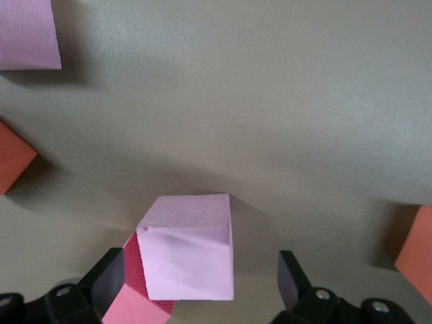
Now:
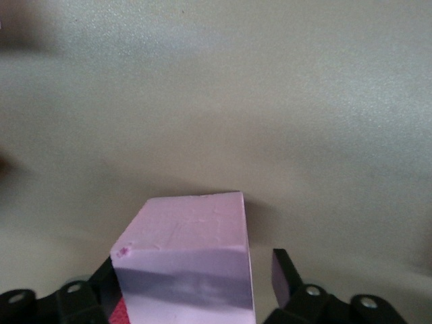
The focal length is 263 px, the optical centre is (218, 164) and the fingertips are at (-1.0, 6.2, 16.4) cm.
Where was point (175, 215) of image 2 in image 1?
[179, 207]
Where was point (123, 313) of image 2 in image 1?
[139, 276]
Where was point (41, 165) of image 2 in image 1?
[78, 167]
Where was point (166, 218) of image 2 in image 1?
[173, 209]
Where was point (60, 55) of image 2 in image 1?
[102, 89]
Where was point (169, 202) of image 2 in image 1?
[174, 198]
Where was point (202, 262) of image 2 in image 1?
[198, 237]
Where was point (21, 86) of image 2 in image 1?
[71, 109]
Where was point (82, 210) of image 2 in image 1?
[107, 202]
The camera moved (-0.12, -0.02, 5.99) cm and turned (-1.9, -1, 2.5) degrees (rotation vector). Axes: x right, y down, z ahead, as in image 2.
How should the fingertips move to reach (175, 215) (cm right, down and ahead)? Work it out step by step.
Match in image 1: (179, 207)
Lens distortion: small, but the parallax is too slight for a reliable depth
Depth by eye: about 14.8 cm
Right of the camera = (x - centre x) * depth / focal length = (175 - 218) * 14.8 / 263 = -2.4 cm
Down from the camera = (y - centre y) * depth / focal length = (215 - 164) * 14.8 / 263 = 2.9 cm
Offset = (right, down, depth) - fingertips = (-2.4, 2.9, 14.8) - (-1.0, 6.2, 16.4) = (-1.4, -3.3, -1.6) cm
Would closing now pinch that exact spot? no
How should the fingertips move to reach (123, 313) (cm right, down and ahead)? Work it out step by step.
Match in image 1: (139, 276)
Lens distortion: small
Without the rotation = (139, 276) rotated by (1.9, 1, -2.5) degrees = (150, 268)
Disparity in y = 268 - 313 = -45 px
Pixels from centre = 268 - 164 = 104 px
Depth = (focal length * move down - pixels from centre * move ahead) / disparity = (263 * (-0.02) - 104 * 5.99) / (-45) = (-5.26 - 622.96) / (-45) = -628.22 / (-45) = 14.0 cm
Right of the camera = (x - centre x) * depth / focal length = (123 - 218) * 14.0 / 263 = -5.1 cm
Down from the camera = (y - centre y) * depth / focal length = (313 - 164) * 14.0 / 263 = 7.9 cm
Offset = (right, down, depth) - fingertips = (-5.1, 7.9, 14.0) - (-1.0, 6.2, 16.4) = (-4.1, 1.7, -2.4) cm
Would closing now pinch that exact spot? maybe
